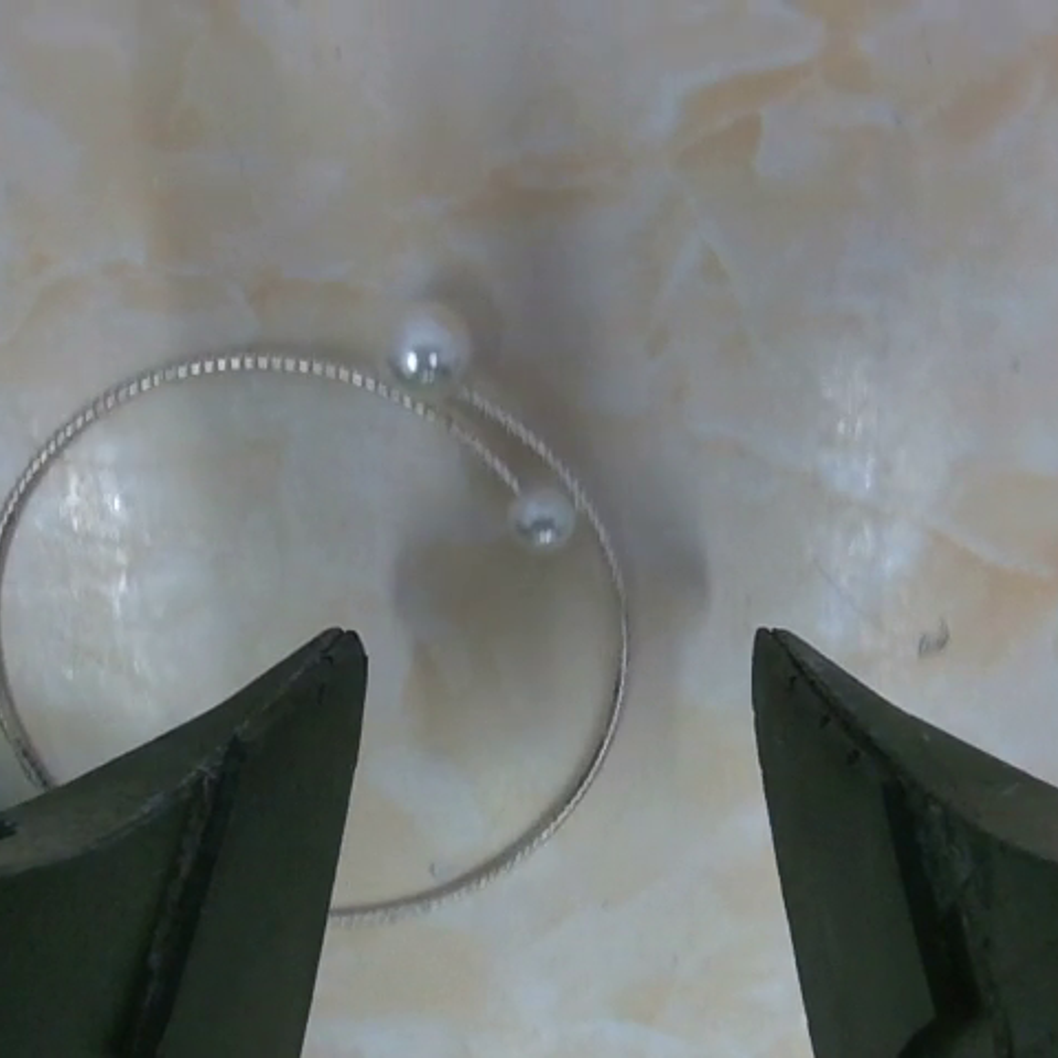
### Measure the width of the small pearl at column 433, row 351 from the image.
0.012 metres

